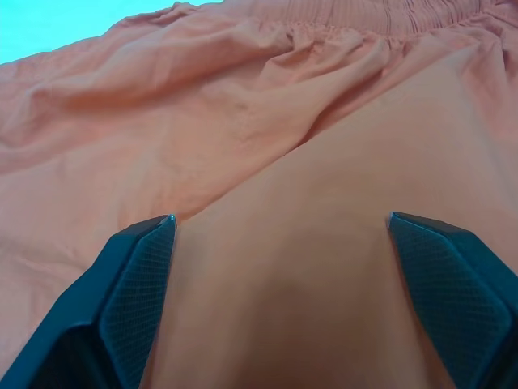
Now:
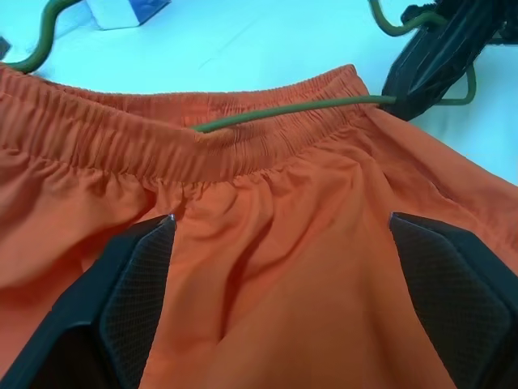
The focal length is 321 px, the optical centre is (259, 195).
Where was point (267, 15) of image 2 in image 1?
out of view
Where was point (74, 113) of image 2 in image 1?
out of view
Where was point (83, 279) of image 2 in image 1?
on the gripper
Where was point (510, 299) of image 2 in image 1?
on the gripper
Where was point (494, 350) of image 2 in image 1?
on the gripper
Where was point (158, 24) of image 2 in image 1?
out of view
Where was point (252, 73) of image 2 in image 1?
out of view
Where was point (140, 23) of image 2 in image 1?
out of view
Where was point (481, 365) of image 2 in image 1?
on the gripper
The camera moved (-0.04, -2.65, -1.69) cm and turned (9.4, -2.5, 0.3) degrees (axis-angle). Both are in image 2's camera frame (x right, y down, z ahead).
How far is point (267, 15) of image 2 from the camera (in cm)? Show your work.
Same point in image 1: out of view, so can't triangulate
Estimated depth ~ 49.3 cm
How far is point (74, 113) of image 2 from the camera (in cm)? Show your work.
Same point in image 1: out of view, so can't triangulate
Estimated depth ~ 13.4 cm
